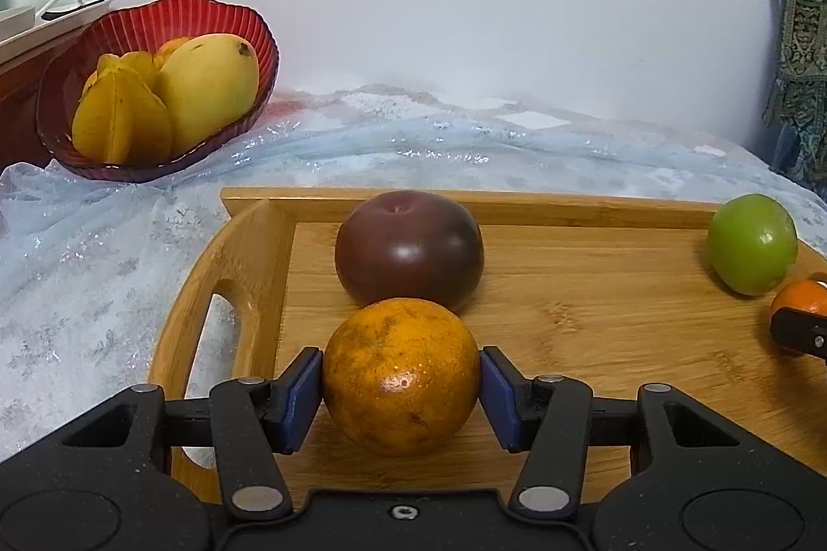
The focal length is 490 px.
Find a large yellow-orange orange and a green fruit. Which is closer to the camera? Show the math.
Large yellow-orange orange: pixel (400, 365), depth ≈ 13.0 cm
Green fruit: pixel (753, 244), depth ≈ 21.8 cm
Compare the depths: 13.0 < 21.8
Closer: large yellow-orange orange
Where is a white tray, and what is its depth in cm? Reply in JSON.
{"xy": [40, 35], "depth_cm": 34.2}
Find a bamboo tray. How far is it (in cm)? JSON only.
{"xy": [600, 291], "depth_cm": 24.0}
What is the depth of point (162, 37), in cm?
40.6
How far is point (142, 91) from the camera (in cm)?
27.8
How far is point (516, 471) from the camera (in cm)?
15.8
